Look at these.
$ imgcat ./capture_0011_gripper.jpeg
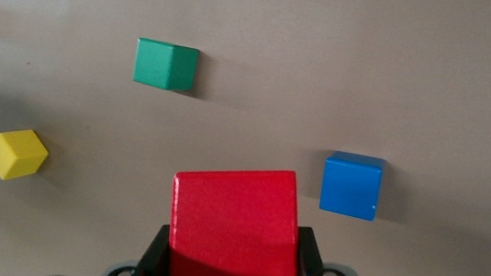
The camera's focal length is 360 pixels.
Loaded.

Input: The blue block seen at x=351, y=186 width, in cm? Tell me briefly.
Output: About 5 cm.
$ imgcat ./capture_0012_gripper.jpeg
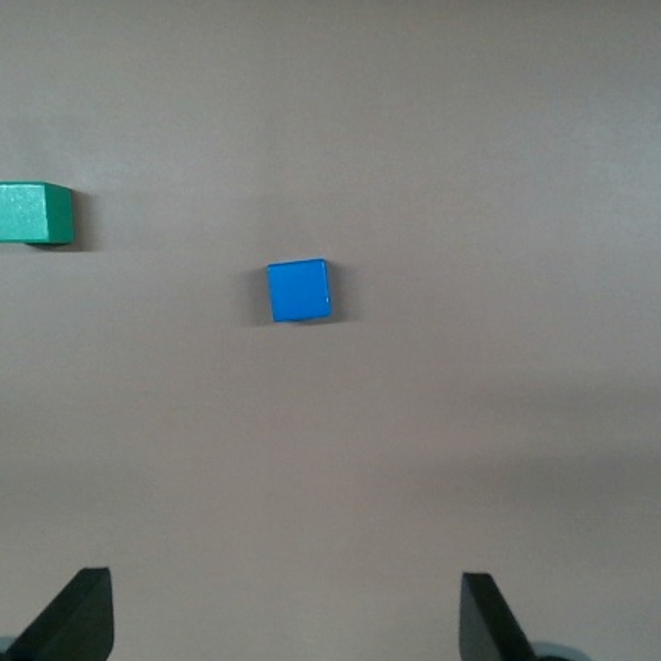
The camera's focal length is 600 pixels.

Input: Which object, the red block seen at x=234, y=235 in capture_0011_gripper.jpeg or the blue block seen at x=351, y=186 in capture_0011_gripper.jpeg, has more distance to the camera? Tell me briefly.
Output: The blue block, by depth.
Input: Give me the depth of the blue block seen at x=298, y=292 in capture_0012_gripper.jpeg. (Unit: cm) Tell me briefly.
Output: Close to 50 cm.
